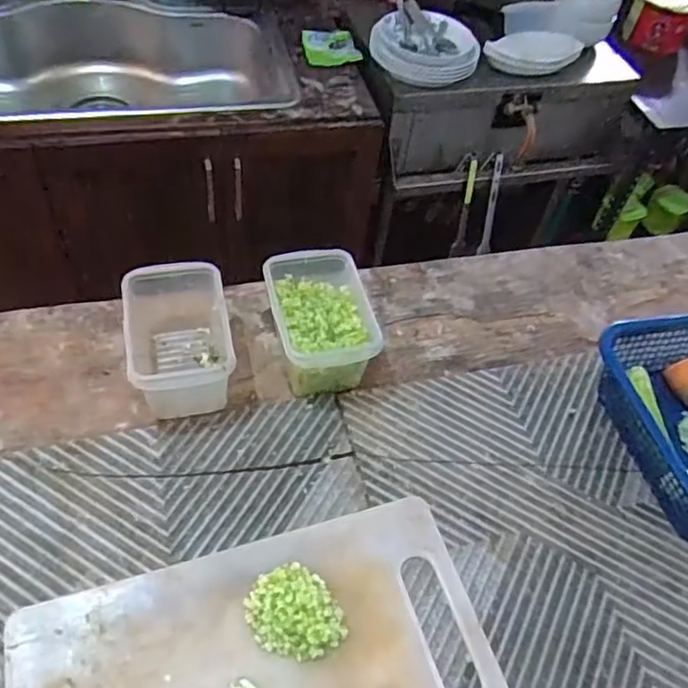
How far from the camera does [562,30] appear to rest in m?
1.354

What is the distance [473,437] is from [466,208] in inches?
32.87

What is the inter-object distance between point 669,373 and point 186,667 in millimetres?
618

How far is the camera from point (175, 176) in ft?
4.130

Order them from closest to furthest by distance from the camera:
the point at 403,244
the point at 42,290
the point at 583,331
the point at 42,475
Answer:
1. the point at 42,475
2. the point at 583,331
3. the point at 42,290
4. the point at 403,244

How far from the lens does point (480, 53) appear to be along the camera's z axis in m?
1.304

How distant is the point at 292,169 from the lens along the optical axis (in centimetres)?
127.9

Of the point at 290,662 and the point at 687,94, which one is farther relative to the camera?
the point at 687,94

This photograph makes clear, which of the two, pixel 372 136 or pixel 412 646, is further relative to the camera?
pixel 372 136

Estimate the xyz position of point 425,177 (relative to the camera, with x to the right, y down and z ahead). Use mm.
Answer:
(185, -377, 1452)

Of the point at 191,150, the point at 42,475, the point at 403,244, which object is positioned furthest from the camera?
the point at 403,244

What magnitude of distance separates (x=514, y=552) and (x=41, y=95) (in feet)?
4.824

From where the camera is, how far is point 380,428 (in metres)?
0.708

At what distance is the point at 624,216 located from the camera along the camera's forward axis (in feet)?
5.159

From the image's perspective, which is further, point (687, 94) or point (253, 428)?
point (687, 94)

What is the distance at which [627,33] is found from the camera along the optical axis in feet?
4.998

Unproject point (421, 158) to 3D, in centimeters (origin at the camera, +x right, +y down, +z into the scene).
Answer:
(17.2, -41.0, 141.3)

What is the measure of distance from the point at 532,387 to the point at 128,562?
480 millimetres

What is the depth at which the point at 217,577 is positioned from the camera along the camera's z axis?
59.2 cm

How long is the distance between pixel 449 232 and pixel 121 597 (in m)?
1.252

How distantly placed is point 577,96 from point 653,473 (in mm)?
1030

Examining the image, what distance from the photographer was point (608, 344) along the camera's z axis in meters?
0.706

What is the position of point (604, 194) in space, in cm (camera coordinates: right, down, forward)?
(62.6, -35.8, 153.7)
